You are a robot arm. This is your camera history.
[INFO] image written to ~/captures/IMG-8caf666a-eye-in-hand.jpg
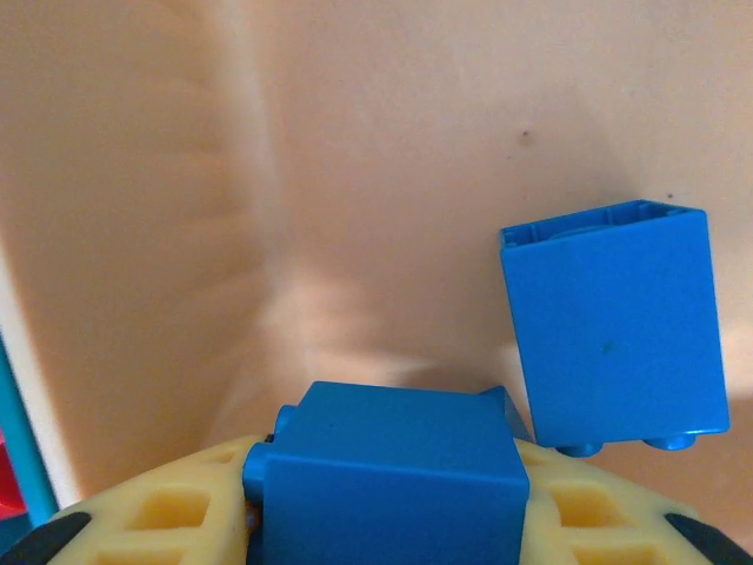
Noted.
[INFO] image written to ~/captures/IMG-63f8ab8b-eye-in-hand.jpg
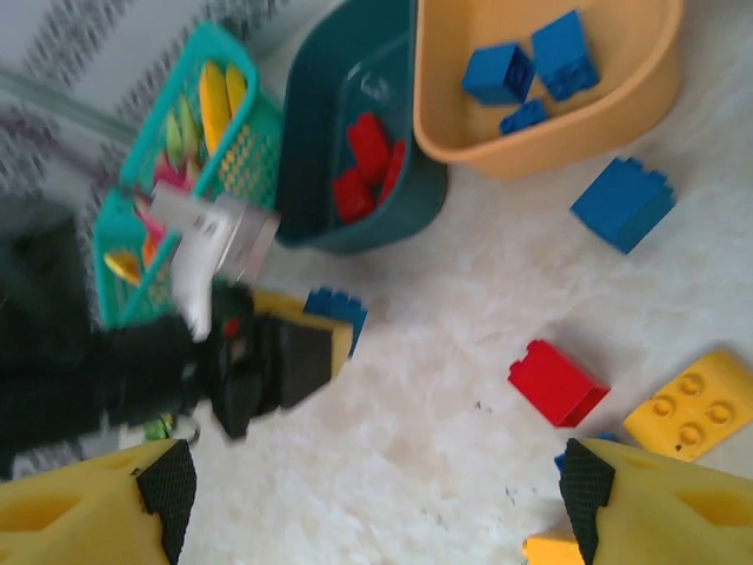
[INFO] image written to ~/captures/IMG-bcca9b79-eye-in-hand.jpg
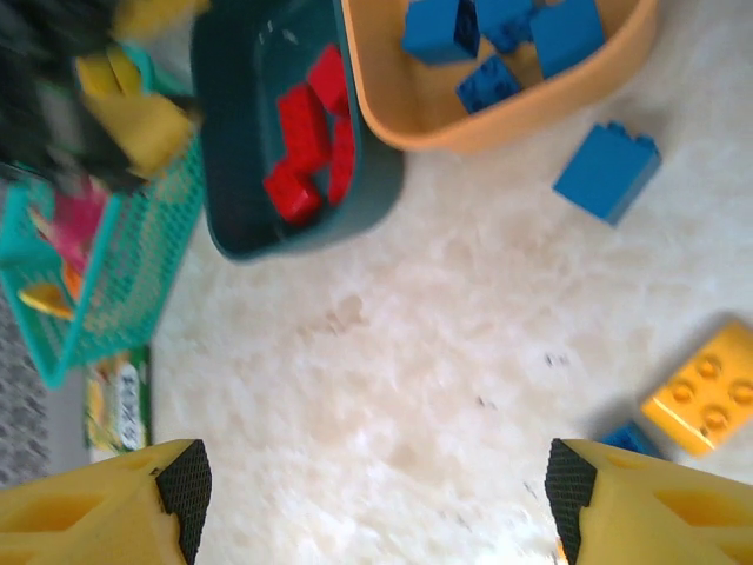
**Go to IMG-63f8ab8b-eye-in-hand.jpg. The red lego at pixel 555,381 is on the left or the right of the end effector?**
right

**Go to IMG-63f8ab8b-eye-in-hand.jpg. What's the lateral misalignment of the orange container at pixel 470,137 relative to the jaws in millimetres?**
right 74 millimeters

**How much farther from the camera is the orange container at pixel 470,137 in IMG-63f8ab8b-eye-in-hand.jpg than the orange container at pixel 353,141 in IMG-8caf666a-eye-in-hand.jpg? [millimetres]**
248 millimeters

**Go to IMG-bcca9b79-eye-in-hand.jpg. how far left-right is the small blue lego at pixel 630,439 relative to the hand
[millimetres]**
right 124 millimeters

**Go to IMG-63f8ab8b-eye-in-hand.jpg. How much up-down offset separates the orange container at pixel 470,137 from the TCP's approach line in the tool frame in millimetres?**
up 21 millimeters

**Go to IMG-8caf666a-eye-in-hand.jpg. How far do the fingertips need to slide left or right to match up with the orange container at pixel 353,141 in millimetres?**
left 6 millimeters

